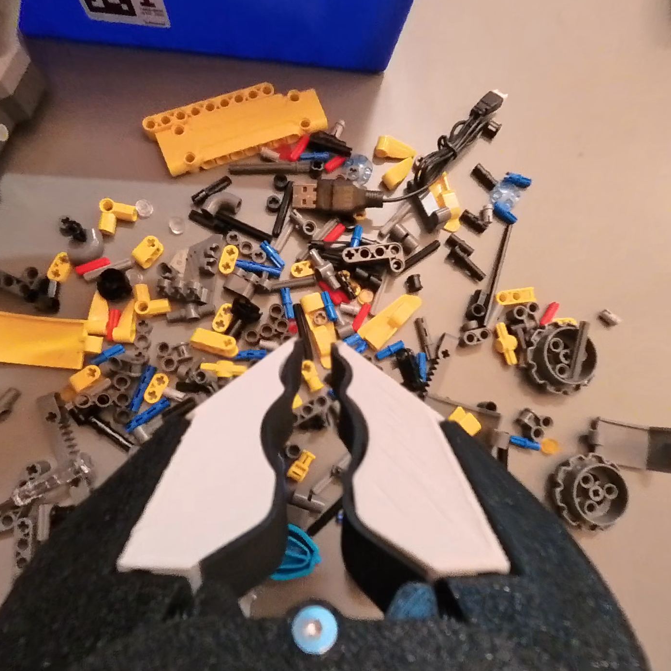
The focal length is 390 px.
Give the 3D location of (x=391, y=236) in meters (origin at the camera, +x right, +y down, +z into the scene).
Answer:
(0.030, -0.051, 0.223)

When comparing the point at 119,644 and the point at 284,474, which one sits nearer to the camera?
the point at 119,644

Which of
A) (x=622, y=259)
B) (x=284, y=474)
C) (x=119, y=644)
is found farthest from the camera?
(x=622, y=259)

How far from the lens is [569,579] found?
5.9 cm

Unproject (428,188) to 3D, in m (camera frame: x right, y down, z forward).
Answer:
(0.050, -0.077, 0.227)

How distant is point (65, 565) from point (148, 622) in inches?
0.75

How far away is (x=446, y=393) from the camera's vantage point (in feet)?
0.69

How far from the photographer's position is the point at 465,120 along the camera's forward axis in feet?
0.78

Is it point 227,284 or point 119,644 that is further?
point 227,284

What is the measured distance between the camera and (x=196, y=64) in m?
0.23

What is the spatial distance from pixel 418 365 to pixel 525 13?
0.23m

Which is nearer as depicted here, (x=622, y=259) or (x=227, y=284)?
(x=227, y=284)

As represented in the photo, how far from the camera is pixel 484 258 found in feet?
0.76

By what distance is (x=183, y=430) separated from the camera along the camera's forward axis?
8.8 cm

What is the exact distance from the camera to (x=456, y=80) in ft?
0.83

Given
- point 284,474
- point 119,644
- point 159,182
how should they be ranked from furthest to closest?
point 159,182 → point 284,474 → point 119,644

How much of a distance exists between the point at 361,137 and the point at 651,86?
190 mm

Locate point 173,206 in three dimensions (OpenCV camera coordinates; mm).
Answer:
(-86, -66, 213)

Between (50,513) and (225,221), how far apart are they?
163 mm

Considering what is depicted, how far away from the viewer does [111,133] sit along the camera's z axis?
0.714 feet

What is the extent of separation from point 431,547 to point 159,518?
4.9 cm

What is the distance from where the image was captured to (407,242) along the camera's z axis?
0.22 metres

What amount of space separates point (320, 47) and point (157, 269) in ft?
0.49
